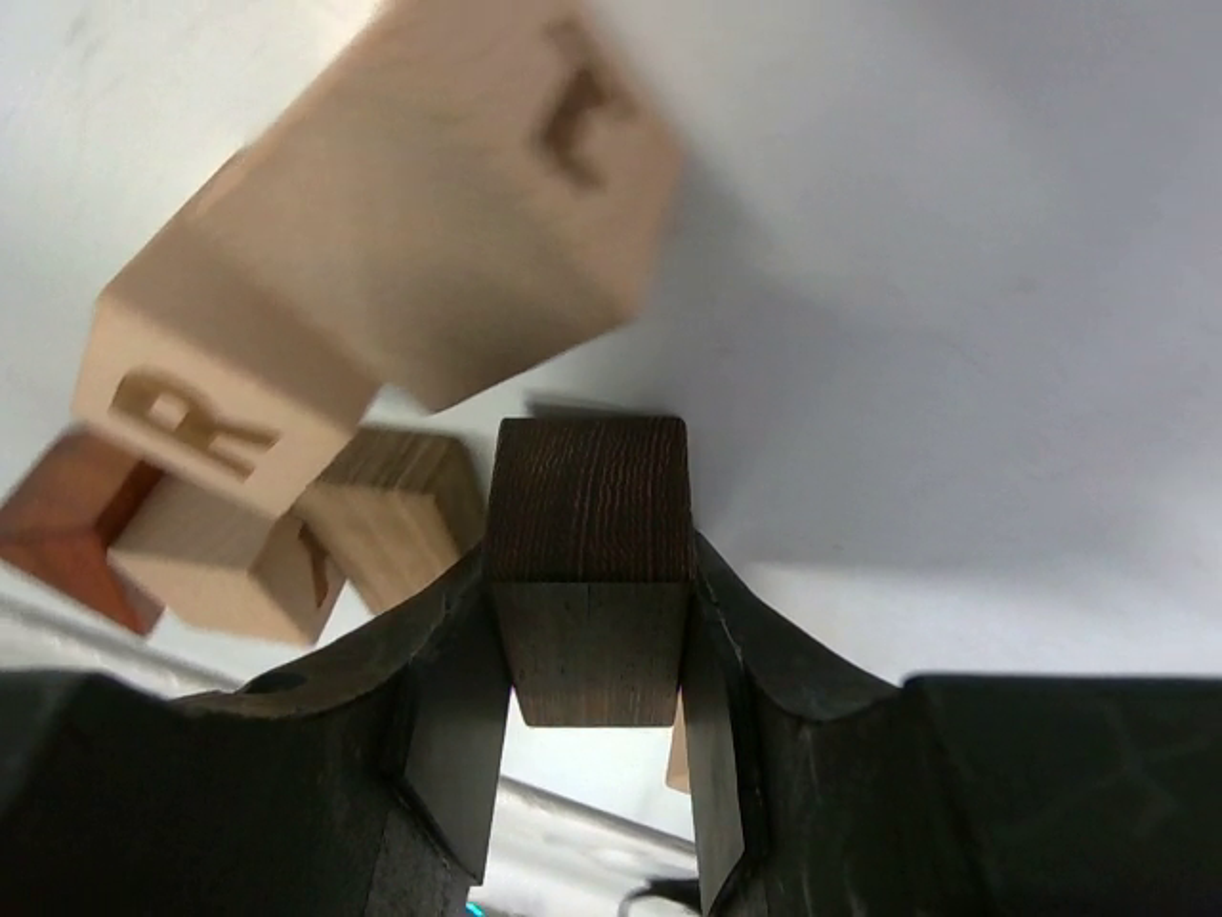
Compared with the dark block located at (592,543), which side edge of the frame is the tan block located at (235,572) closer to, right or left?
Left
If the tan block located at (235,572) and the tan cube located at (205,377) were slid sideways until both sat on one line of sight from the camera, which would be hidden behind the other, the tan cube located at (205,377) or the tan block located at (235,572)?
The tan block
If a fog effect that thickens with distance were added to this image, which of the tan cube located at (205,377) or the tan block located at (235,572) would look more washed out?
The tan block
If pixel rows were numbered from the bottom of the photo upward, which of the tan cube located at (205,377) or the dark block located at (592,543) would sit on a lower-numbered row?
The dark block
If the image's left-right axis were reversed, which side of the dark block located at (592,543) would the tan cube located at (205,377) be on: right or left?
Right
